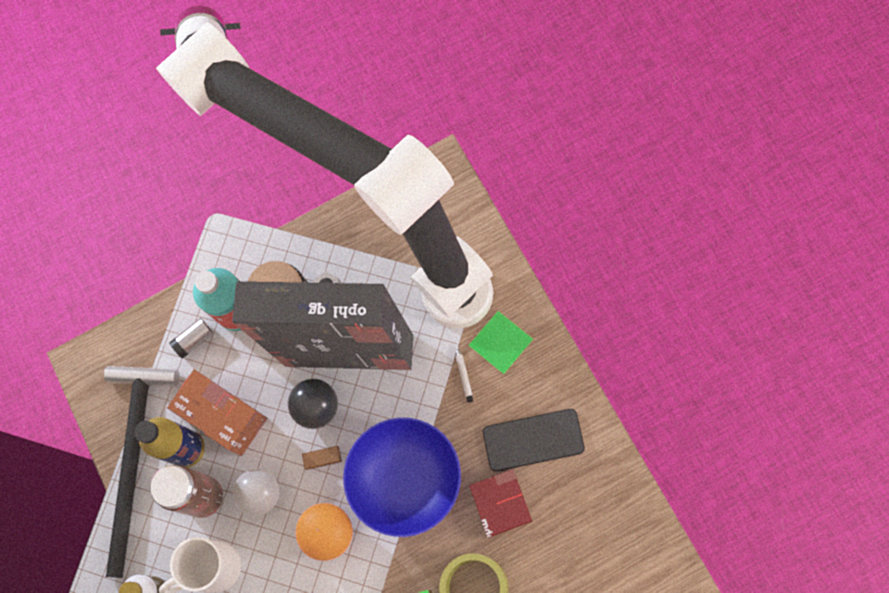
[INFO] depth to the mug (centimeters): 172
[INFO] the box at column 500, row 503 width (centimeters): 7
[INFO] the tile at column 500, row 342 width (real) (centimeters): 7
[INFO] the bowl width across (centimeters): 17
